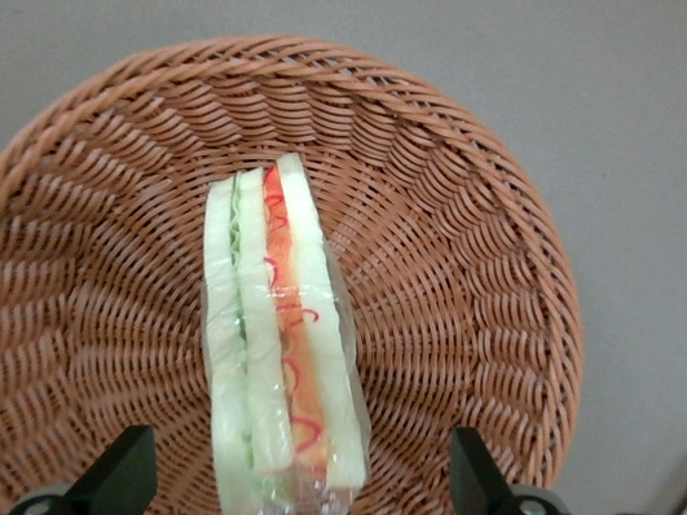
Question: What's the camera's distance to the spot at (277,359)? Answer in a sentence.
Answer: Along the camera's viewing axis, the spot at (277,359) is 168 mm out.

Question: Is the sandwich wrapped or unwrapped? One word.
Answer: Wrapped

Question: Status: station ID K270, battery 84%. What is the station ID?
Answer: The station ID is K270.

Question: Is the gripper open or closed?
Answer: It's open.

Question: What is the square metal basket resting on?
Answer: The basket is round and wicker; it's on a grey surface.

